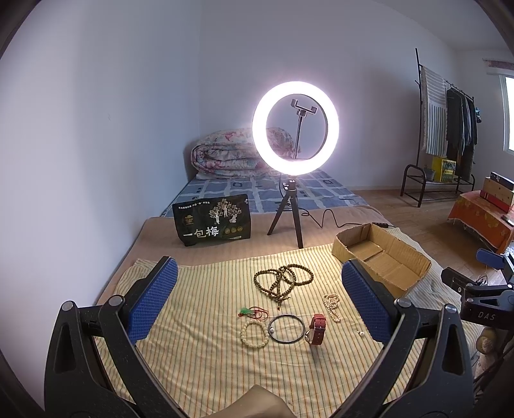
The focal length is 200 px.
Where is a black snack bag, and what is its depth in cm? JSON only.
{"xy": [217, 218], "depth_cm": 59.0}
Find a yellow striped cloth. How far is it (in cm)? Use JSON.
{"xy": [193, 349], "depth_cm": 27.7}
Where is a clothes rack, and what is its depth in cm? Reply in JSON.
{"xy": [420, 179], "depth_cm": 155.8}
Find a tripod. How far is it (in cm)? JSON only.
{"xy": [291, 190], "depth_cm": 57.3}
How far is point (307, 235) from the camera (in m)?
0.645
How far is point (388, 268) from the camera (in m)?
0.437
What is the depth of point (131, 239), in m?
0.582
